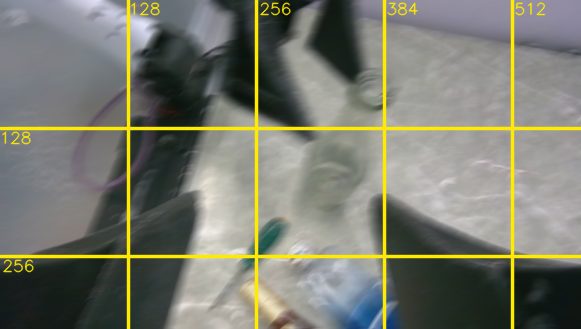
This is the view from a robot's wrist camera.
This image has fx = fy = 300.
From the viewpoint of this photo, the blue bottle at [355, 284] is 39.5 centimeters away.
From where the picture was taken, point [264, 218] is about 47.9 centimeters away.
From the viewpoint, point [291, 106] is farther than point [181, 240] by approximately 9.9 centimeters.
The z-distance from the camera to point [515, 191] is 50.4 centimeters.
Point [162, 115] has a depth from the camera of 52.4 centimeters.
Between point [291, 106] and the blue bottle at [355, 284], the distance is 27.9 centimeters.
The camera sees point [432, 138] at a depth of 53.3 centimeters.
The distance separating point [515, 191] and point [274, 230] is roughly 41.6 centimeters.
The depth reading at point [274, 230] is 44.8 centimeters.
